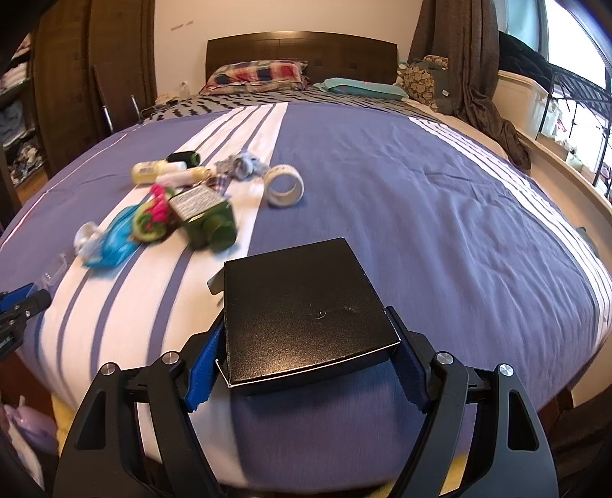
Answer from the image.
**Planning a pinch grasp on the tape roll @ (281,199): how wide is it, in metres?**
roughly 0.034 metres

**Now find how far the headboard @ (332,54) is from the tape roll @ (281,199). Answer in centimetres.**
roughly 181.4 centimetres

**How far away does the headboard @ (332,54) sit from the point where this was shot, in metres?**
roughly 1.296 metres

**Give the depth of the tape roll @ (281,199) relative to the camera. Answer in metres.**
roughly 0.203 metres

